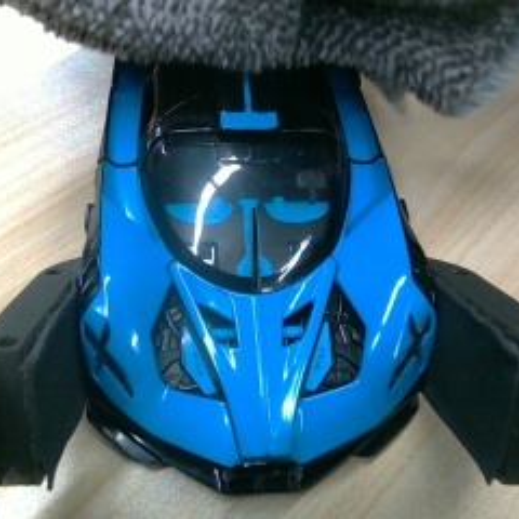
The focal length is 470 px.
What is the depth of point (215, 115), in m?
0.089
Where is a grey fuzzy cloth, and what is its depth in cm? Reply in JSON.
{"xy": [440, 48], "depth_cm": 8.6}
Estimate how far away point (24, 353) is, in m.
0.062
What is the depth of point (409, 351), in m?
0.076
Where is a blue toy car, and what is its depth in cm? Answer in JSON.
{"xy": [258, 318], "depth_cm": 7.6}
